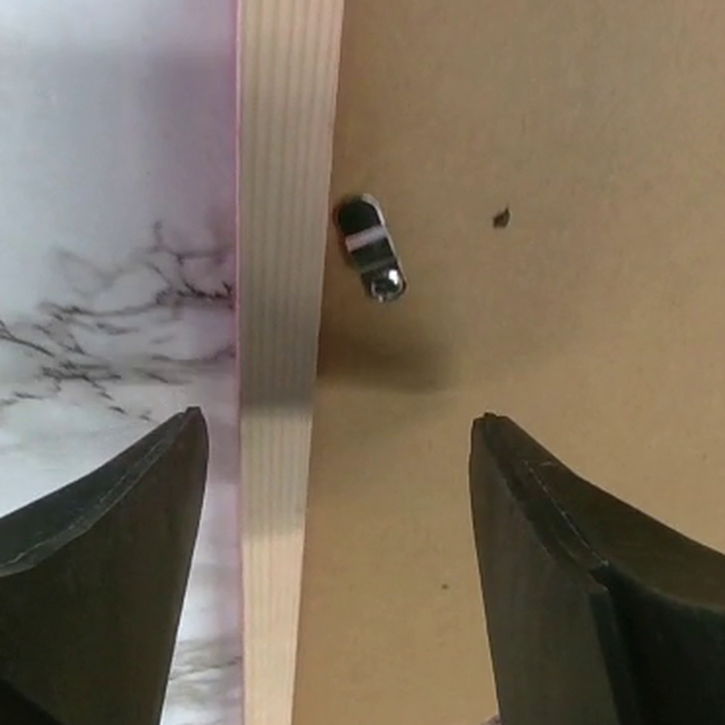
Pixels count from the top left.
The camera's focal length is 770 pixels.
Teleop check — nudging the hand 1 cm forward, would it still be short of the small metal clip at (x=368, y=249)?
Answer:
yes
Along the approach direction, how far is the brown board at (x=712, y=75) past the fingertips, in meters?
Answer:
The forward distance from the fingertips along the gripper's axis to the brown board at (x=712, y=75) is 0.041 m.
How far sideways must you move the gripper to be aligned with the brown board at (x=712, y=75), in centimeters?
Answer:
The lateral move that lines the hand up with the brown board at (x=712, y=75) is 6.6 cm to the right.
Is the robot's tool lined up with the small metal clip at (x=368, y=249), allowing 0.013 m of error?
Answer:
no
